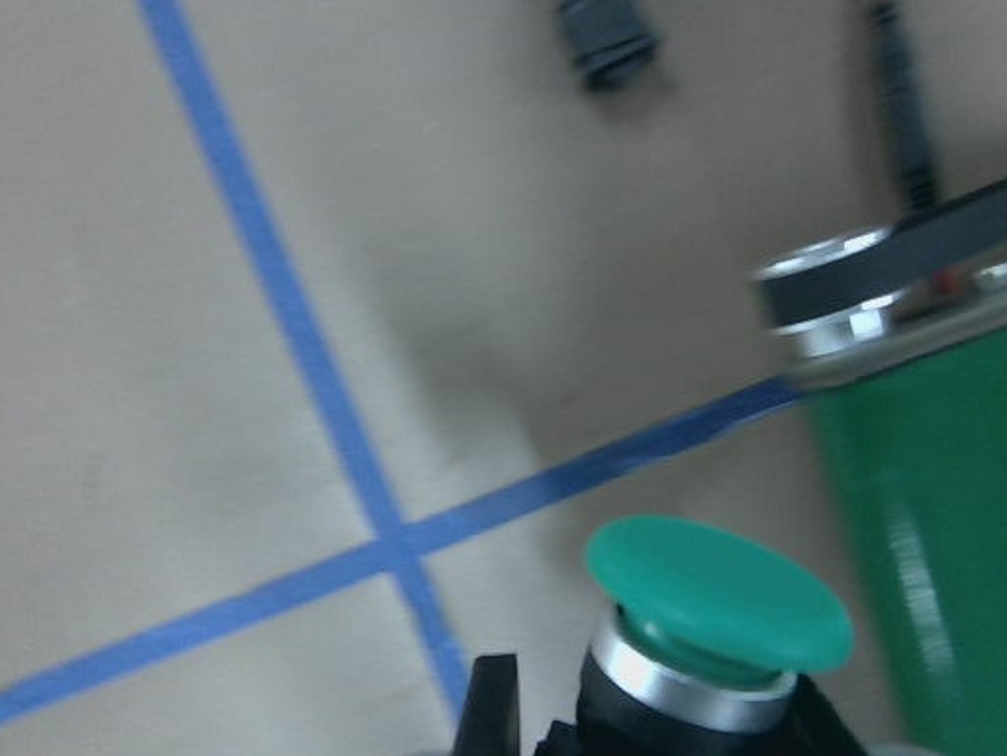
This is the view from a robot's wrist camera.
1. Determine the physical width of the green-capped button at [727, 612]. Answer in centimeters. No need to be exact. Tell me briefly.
About 4 centimetres across.
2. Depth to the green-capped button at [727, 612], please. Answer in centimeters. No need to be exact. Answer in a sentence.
I'd say 13 centimetres.
